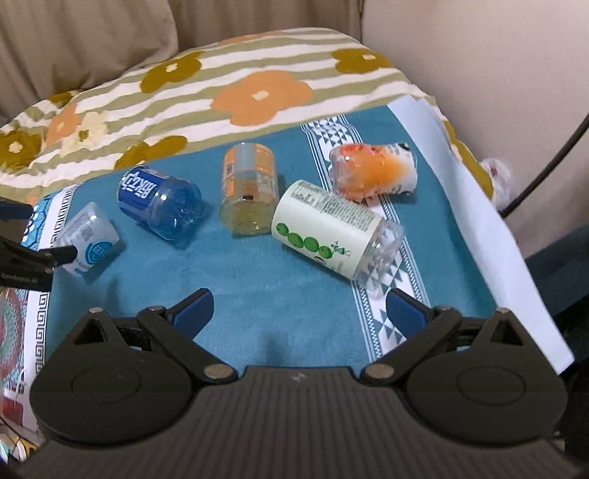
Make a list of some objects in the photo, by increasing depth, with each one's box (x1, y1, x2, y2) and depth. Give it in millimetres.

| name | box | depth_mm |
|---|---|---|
| green and white bottle | [272, 180, 404, 290] | 211 |
| clear plastic cup | [52, 202, 120, 276] | 240 |
| clear orange-label bottle | [220, 143, 279, 235] | 242 |
| blue tablecloth | [45, 107, 495, 370] | 246 |
| blue plastic bottle | [117, 165, 203, 242] | 249 |
| orange and white bottle | [329, 143, 417, 202] | 259 |
| floral striped blanket | [0, 28, 493, 204] | 755 |

